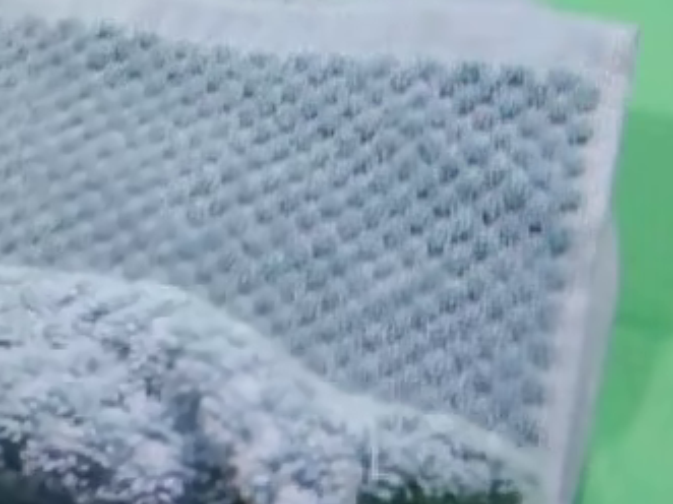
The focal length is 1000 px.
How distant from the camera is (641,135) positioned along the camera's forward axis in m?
0.284

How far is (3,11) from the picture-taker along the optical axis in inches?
11.41

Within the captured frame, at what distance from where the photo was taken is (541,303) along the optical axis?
0.761 ft

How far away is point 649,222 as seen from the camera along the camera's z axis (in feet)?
0.899

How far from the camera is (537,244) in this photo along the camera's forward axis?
0.238 m

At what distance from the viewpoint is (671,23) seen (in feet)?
0.973

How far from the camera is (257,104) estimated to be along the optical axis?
10.49 inches
